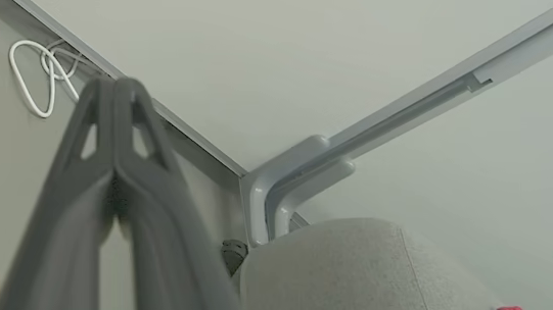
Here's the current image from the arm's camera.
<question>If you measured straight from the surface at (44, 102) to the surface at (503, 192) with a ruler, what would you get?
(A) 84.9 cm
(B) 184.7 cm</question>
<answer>(A) 84.9 cm</answer>
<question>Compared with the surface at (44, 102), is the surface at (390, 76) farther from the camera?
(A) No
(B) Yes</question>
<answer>(B) Yes</answer>
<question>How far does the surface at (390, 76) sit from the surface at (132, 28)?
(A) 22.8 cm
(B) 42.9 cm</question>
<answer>(B) 42.9 cm</answer>
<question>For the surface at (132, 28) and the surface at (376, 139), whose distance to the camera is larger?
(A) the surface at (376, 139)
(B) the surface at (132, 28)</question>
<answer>(A) the surface at (376, 139)</answer>
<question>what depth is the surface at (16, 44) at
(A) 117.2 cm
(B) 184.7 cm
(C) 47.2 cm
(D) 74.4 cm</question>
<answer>(D) 74.4 cm</answer>
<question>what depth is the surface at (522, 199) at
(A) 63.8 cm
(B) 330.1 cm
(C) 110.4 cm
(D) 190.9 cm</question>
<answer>(C) 110.4 cm</answer>
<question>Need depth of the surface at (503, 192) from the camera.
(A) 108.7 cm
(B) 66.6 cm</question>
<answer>(A) 108.7 cm</answer>
